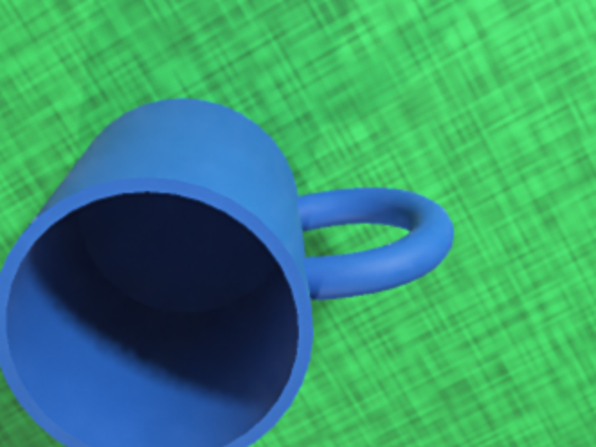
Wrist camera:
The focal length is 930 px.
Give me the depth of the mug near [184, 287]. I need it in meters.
~0.282 meters
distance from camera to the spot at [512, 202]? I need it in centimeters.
~28.1 centimeters
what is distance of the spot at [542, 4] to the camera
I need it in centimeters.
~26.3 centimeters
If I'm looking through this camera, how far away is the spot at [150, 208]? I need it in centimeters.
~27.3 centimeters
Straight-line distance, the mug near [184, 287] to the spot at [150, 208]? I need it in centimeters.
~2.7 centimeters
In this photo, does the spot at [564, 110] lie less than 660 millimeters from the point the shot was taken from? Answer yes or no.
yes
